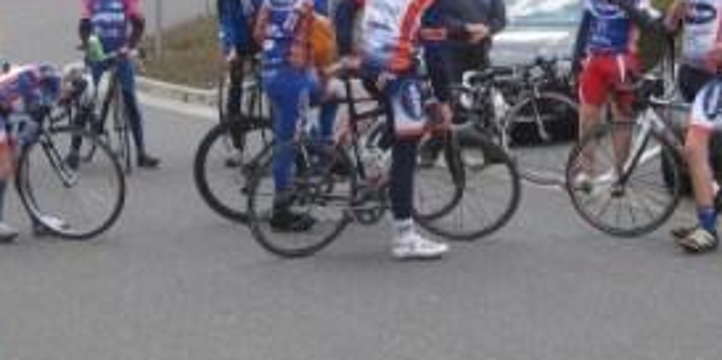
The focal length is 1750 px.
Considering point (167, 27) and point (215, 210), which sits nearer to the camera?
point (215, 210)

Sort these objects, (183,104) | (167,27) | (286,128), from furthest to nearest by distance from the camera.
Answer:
1. (167,27)
2. (183,104)
3. (286,128)

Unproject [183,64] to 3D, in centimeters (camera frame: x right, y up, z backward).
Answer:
(-247, 160, -2436)

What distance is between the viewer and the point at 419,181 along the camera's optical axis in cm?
1046

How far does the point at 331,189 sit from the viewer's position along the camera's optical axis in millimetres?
10081

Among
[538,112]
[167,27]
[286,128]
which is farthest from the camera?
[167,27]

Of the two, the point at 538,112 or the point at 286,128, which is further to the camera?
the point at 538,112

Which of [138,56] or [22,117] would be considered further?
[138,56]

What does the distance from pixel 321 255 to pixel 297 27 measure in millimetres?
1433

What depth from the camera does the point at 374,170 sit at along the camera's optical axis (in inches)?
401

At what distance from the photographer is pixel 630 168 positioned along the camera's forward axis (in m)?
10.4

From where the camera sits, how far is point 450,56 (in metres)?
13.2

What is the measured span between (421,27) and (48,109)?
92.4 inches

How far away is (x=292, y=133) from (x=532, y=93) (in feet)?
11.4

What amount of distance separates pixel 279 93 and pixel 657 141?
2.26 metres

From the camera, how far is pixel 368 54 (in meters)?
9.90

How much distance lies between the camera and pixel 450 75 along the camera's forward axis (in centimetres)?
1266

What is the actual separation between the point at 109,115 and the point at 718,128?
533cm

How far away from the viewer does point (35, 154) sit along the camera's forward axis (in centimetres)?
1077

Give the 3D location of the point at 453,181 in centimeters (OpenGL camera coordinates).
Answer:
(55, -1, -1038)

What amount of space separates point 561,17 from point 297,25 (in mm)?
6351

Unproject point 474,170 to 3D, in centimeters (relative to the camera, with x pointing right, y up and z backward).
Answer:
(67, 6, -1039)

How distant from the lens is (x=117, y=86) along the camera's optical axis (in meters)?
13.8
